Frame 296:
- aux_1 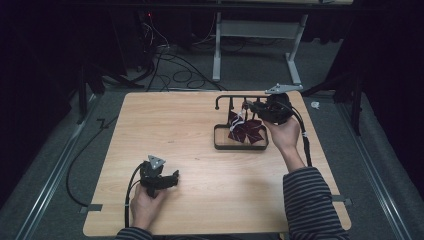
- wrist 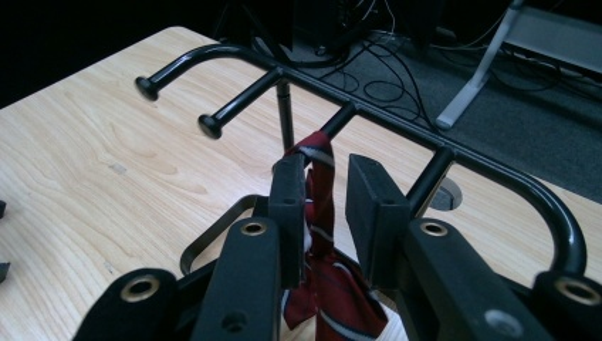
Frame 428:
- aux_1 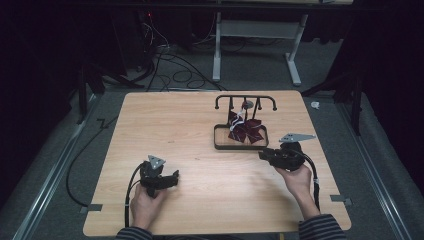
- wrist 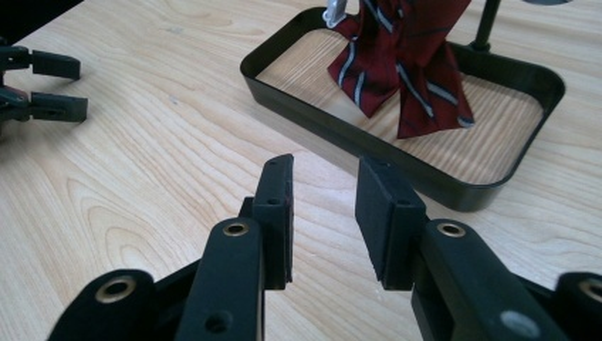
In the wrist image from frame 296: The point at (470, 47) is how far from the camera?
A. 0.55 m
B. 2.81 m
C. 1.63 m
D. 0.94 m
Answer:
C.
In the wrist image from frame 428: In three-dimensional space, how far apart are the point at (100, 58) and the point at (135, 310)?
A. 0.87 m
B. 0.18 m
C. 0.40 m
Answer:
C.
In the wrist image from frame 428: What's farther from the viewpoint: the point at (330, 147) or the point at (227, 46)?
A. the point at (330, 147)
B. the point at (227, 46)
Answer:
B.
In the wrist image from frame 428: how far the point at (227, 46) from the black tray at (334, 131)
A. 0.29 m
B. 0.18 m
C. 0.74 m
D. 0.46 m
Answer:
B.
